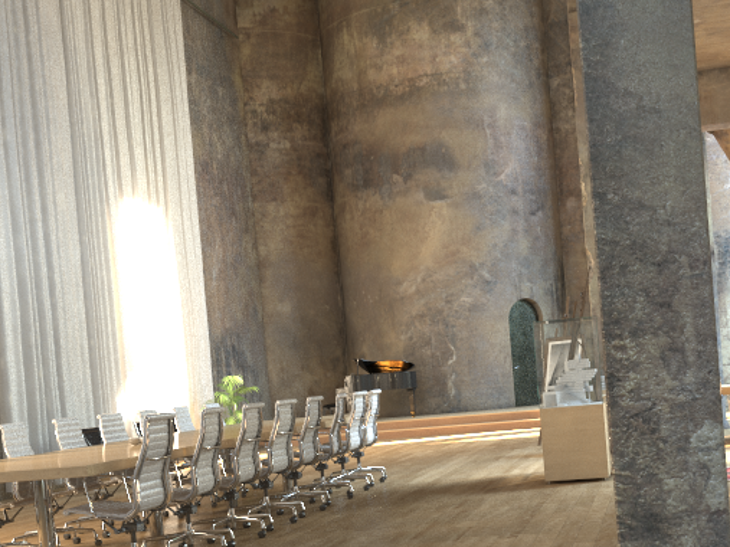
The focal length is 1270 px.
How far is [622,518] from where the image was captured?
5078mm

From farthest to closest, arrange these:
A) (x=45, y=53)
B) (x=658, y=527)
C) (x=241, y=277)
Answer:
(x=241, y=277) → (x=45, y=53) → (x=658, y=527)

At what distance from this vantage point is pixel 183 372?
73.0ft

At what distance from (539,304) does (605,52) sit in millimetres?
22179

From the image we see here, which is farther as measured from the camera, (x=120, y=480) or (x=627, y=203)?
(x=120, y=480)

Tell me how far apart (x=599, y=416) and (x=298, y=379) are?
54.5 ft

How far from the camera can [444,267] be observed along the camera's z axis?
26.7 m

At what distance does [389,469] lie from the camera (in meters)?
15.6

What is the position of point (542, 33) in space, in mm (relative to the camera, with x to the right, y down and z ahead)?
(3843, -5137, 28378)

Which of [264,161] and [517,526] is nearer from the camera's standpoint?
[517,526]

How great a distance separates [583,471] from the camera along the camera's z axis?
1176 cm

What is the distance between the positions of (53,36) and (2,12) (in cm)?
157

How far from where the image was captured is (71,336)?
18.2 metres

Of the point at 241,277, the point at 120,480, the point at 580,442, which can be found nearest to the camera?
the point at 120,480

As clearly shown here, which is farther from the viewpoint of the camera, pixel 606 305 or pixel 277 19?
pixel 277 19

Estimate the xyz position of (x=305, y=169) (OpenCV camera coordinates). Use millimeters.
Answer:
(-1315, -2281, 28691)

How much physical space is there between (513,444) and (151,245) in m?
7.07

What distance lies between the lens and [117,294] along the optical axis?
65.4 ft

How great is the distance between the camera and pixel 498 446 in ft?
60.9

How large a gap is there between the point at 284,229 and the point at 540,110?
20.1 feet

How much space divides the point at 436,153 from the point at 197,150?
16.8ft

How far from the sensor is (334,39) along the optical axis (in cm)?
2849

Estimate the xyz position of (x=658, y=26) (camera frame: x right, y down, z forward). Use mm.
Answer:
(1163, -965, 5182)
